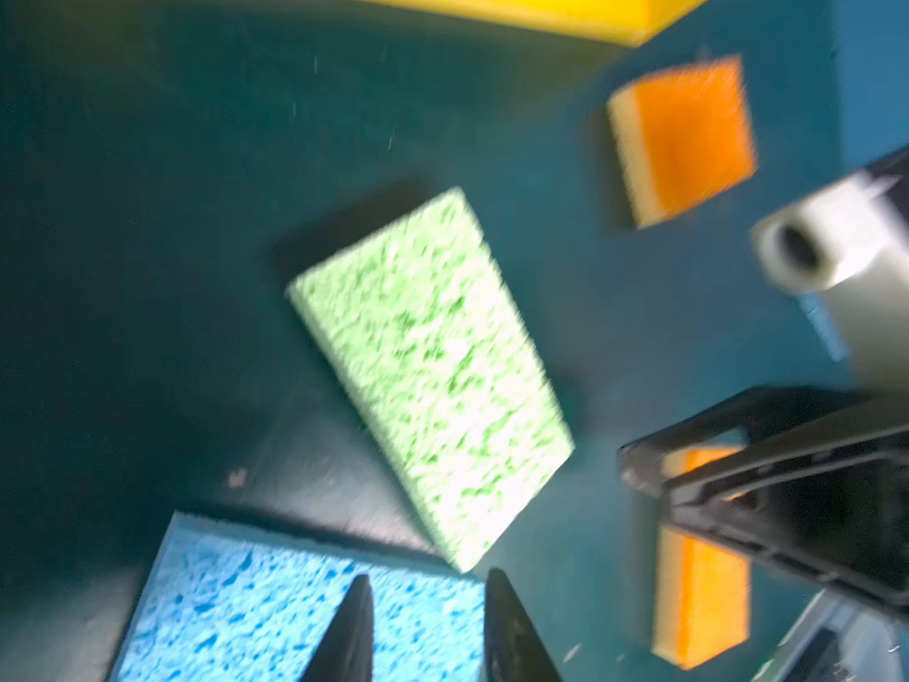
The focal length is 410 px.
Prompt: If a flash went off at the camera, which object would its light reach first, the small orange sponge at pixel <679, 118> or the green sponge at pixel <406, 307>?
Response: The green sponge.

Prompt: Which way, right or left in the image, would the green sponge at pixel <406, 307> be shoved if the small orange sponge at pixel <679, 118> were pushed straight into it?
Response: Left.

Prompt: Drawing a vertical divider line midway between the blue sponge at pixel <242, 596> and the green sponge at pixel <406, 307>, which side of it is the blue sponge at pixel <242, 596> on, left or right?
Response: Left.

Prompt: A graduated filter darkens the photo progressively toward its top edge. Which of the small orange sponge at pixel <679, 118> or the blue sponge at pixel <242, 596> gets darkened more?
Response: The small orange sponge.

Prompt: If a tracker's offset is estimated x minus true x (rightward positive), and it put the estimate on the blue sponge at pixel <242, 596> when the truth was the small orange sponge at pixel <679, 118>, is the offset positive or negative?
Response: Negative.

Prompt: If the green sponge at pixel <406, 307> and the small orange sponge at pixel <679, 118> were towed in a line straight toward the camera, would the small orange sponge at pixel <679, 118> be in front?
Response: No.

